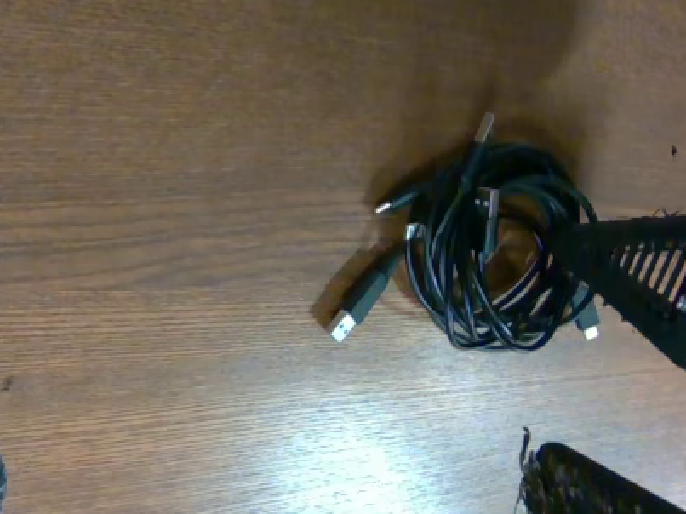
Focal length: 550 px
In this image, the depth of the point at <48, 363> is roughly 20.7 cm.
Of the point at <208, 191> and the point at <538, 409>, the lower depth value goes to the point at <208, 191>.
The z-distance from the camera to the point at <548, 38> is 29.6 cm.
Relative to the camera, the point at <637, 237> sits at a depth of 25.7 cm.
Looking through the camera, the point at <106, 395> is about 22.0 cm away.
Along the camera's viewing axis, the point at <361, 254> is 26.6 cm out.
